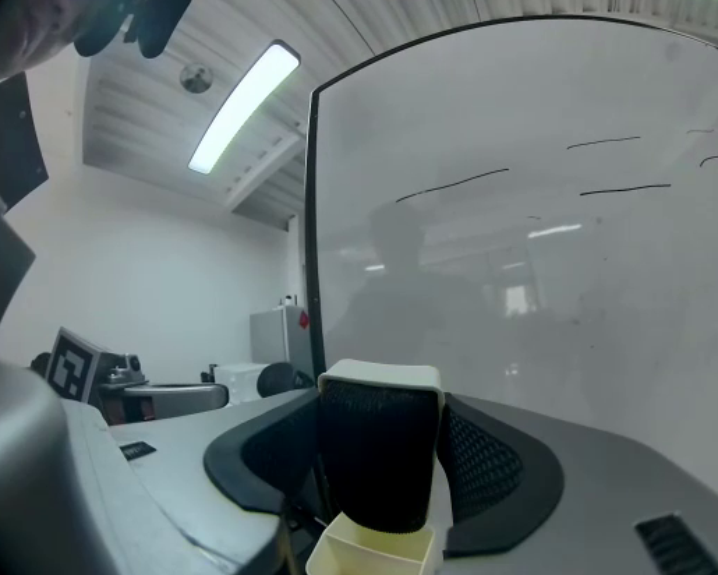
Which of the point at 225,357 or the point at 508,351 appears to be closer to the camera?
the point at 508,351

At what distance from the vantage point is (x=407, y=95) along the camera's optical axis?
0.244m

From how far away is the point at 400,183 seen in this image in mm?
230

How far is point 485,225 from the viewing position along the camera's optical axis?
0.177m

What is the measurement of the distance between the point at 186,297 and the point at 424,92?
259.9 centimetres

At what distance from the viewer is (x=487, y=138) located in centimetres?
18.1

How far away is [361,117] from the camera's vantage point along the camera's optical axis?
280mm

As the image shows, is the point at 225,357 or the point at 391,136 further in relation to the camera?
the point at 225,357

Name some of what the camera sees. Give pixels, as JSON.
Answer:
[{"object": "eraser", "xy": [378, 472]}, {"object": "cream whiteboard box", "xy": [367, 567]}]

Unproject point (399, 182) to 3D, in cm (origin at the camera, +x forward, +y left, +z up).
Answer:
(23.1, -4.6, 12.5)

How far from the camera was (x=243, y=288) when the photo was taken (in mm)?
2467

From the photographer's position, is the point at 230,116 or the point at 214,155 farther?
the point at 214,155

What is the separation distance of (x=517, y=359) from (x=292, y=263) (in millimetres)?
3108

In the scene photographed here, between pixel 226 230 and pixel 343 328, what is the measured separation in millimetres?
2814

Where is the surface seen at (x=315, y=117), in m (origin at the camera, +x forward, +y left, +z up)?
(0.342, 0.091, 0.326)

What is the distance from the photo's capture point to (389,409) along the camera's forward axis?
0.090 m

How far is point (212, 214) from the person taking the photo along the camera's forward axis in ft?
7.475

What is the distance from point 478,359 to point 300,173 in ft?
8.895
